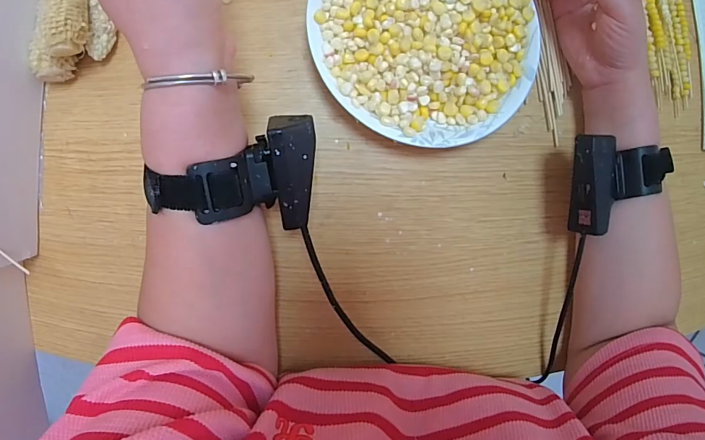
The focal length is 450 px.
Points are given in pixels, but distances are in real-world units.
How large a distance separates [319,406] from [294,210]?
130mm

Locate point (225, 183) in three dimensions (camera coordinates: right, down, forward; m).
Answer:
(-0.071, -0.020, 0.242)

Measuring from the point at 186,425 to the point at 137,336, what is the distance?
0.082 m

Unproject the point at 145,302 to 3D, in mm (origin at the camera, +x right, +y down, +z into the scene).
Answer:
(-133, 59, 269)

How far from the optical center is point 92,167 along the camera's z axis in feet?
1.091

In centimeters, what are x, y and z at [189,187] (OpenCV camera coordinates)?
(-9.0, -1.7, 23.6)

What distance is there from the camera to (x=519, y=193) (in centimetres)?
35.1

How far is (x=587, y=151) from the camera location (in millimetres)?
279

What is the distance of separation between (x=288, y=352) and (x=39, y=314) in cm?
24.1

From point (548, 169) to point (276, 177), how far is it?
0.750 ft

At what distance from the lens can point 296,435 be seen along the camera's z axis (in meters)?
0.246

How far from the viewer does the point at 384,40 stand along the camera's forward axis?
0.298 meters

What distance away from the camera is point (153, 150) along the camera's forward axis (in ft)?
0.755

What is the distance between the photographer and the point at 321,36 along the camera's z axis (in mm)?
300

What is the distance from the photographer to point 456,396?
29.4cm

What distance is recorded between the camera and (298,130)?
263 mm
